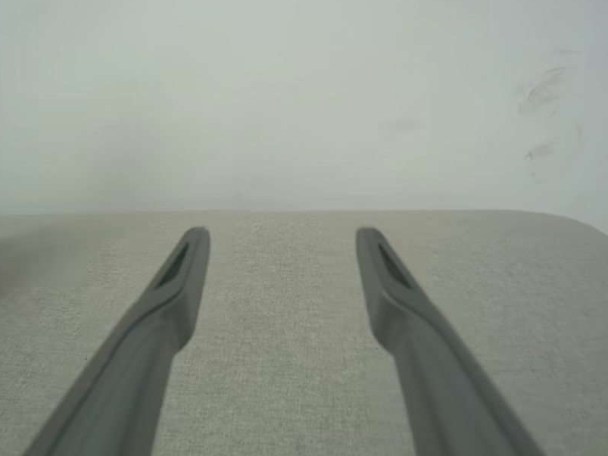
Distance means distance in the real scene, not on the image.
| d(the spot at (129, 336), the spot at (349, 86)) | 21 inches. |
| larger camera distance the spot at (319, 384) or the spot at (129, 336) | The spot at (319, 384). |
| camera-to-spot at (40, 313) distance | 12 inches. |
